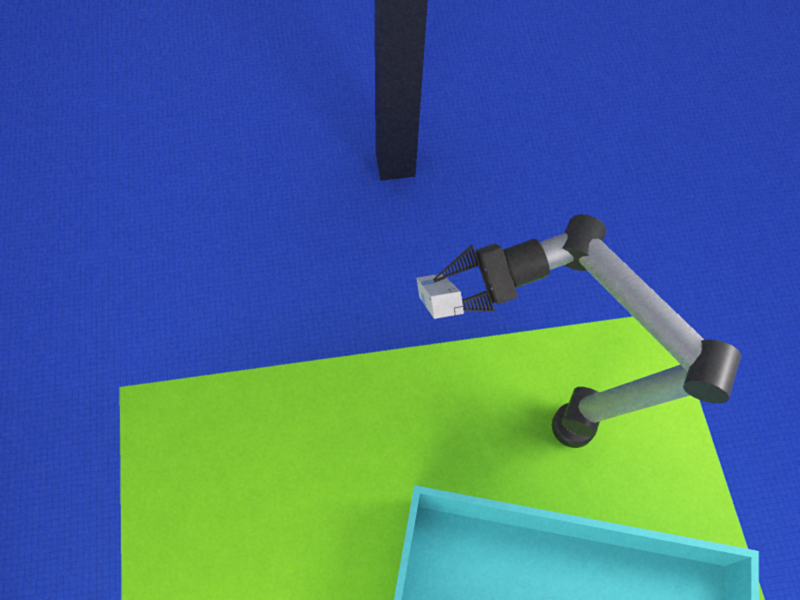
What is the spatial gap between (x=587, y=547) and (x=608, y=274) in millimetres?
542

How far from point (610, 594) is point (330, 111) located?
186.5 centimetres

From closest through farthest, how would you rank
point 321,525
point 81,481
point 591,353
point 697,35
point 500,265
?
point 500,265 < point 321,525 < point 591,353 < point 81,481 < point 697,35

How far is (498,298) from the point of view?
1.34 meters

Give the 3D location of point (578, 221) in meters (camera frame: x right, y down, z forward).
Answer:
(0.296, -0.130, 1.349)

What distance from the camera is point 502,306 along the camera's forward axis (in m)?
2.48

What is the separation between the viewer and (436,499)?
144.2cm

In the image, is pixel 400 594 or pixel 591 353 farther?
pixel 591 353

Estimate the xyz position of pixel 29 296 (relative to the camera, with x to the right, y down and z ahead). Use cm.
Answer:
(-111.9, -1.1, 245.4)

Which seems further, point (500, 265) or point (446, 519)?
point (446, 519)

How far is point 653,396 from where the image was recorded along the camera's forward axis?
1.28 meters

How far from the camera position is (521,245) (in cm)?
134.2

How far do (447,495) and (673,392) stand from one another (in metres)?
0.43

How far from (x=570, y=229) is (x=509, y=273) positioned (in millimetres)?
129

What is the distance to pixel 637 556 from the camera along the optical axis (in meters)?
1.50

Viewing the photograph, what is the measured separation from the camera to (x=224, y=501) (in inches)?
60.15

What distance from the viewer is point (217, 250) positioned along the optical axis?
2536 mm

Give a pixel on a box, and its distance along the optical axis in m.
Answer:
(440, 296), 1.255 m
